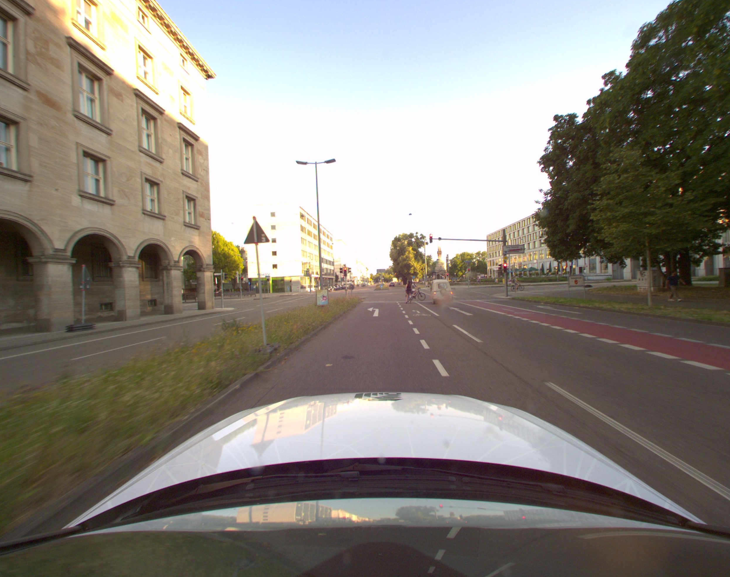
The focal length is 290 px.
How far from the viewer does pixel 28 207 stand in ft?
40.9

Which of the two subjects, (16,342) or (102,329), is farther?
(102,329)

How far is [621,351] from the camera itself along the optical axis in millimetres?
5836

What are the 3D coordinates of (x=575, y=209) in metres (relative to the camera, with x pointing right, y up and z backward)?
(14.24, 5.28, -18.69)

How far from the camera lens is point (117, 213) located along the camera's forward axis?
1641cm

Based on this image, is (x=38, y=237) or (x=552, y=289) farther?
(x=552, y=289)

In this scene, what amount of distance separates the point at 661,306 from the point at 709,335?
7.30 metres

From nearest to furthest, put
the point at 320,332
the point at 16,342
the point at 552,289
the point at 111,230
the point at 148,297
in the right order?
the point at 320,332
the point at 16,342
the point at 111,230
the point at 148,297
the point at 552,289

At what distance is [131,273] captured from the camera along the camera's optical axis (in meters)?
17.2

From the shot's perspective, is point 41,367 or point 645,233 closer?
point 41,367

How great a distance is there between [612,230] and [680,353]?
9.47 meters

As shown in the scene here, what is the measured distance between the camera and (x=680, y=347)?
238 inches

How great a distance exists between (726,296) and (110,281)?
1409 inches

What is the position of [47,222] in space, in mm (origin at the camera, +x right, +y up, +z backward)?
(-14068, 2880, -13117)

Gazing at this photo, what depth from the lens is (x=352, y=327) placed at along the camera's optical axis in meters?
9.99

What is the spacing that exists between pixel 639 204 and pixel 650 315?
5.27m

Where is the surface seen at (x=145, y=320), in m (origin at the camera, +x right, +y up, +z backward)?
(-12.59, -1.83, -16.89)

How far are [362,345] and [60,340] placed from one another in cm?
1305

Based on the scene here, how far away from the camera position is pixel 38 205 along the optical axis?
12830mm

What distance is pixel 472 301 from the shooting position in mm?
21286

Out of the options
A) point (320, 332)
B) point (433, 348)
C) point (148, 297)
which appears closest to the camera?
point (433, 348)

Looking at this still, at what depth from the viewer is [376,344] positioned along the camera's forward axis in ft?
23.0

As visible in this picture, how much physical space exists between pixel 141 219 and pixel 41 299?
20.8 feet
